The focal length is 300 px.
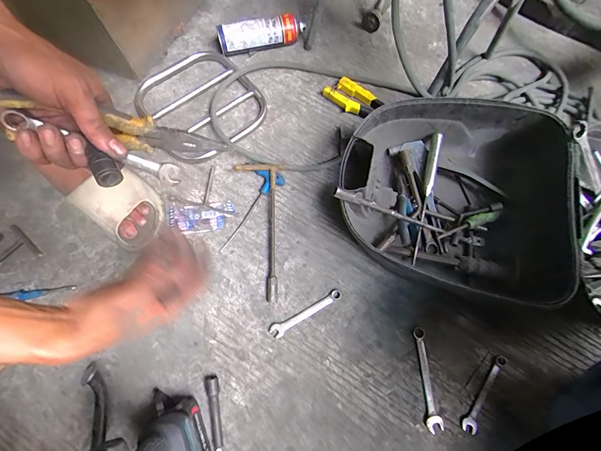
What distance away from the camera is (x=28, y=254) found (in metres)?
0.595

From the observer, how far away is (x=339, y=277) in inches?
23.65

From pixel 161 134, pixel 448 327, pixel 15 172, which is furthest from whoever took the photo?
pixel 15 172

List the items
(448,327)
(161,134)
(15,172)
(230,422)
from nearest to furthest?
1. (161,134)
2. (230,422)
3. (448,327)
4. (15,172)

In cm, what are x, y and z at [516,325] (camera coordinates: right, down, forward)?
(41.0, 19.0, 56.6)

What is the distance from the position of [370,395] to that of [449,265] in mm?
283

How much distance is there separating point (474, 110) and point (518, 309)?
0.379m

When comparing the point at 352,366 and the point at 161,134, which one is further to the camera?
the point at 352,366

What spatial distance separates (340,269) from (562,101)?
30.33 inches

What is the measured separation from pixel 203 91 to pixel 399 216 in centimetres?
55.9

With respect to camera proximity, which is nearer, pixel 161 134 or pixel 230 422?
pixel 161 134

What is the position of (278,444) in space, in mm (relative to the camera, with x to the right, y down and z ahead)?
(-38, 375, 511)

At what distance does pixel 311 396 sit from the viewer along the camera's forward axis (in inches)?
20.98

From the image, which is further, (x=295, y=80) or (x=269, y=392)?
(x=295, y=80)

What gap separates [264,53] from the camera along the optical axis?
776 mm

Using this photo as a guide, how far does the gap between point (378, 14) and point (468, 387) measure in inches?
35.86

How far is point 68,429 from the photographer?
0.506 meters

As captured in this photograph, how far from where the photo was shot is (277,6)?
0.836 m

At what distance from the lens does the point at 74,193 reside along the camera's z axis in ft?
1.839

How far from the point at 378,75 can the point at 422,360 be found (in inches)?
26.74

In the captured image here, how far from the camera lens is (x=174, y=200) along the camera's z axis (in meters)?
0.632

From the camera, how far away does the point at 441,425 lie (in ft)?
1.726

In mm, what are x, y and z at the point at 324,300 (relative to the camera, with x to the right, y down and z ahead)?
(46, 145, 581)
